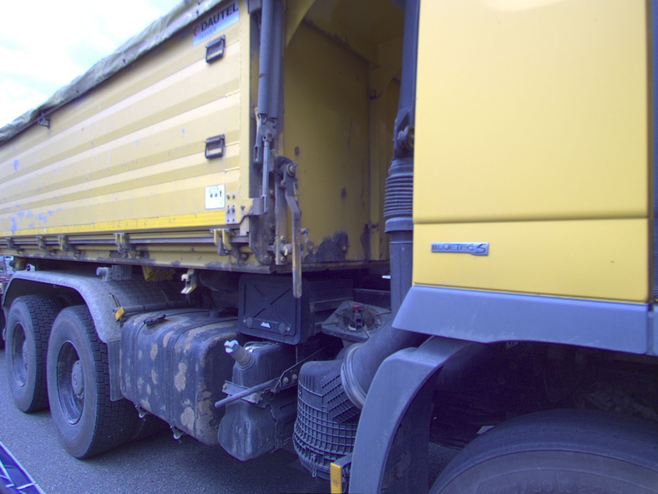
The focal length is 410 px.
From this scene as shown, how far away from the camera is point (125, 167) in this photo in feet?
6.10

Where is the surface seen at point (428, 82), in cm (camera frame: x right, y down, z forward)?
(30, -49, 126)

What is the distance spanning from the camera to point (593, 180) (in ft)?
3.39

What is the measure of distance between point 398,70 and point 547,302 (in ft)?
8.31

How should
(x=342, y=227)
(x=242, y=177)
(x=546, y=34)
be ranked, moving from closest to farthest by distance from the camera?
(x=546, y=34) → (x=242, y=177) → (x=342, y=227)

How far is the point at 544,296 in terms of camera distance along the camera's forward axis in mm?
2987

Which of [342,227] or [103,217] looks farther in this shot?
[103,217]

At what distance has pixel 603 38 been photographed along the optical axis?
3.39 ft

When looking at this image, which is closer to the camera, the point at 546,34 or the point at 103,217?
the point at 546,34

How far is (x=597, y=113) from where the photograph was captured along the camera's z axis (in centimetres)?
105

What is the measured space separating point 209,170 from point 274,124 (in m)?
0.59

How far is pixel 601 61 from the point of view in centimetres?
103

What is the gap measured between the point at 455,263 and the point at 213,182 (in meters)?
1.69

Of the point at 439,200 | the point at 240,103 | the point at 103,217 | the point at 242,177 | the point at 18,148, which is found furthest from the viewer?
the point at 18,148

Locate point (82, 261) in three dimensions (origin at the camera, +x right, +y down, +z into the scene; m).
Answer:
(-1.95, 0.11, 3.19)

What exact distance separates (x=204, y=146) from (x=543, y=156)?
1475 mm

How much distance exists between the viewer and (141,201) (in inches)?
74.1

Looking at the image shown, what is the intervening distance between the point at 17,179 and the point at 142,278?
1620 mm

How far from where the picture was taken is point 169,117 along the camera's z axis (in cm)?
166

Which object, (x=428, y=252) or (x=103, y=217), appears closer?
(x=103, y=217)

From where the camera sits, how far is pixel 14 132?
3515 millimetres

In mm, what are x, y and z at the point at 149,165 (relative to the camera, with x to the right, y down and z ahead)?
(-773, -339, 1738)

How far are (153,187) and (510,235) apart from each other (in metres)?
1.39
